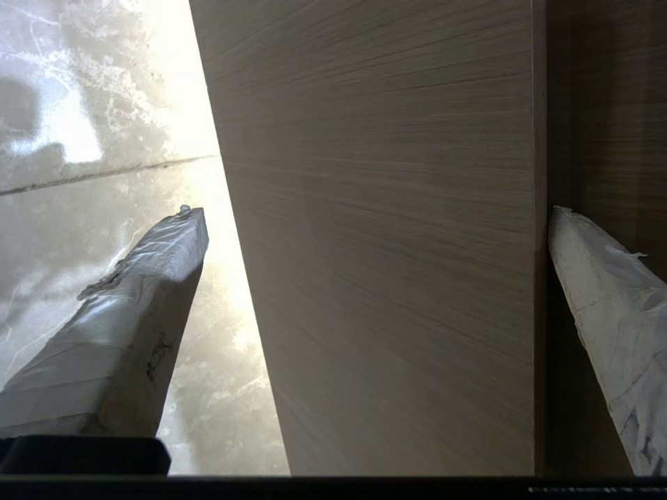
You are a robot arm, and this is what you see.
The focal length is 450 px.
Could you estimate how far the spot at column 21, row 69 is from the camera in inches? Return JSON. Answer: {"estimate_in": 16.6}
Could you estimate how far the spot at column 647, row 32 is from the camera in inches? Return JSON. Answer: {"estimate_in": 3.8}
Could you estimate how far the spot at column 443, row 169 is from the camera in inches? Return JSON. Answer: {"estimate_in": 5.3}
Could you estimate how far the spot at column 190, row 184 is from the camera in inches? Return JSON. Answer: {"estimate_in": 20.5}
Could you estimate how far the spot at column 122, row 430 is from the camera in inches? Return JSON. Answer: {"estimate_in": 2.9}
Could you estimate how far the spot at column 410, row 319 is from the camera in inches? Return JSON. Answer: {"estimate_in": 6.8}
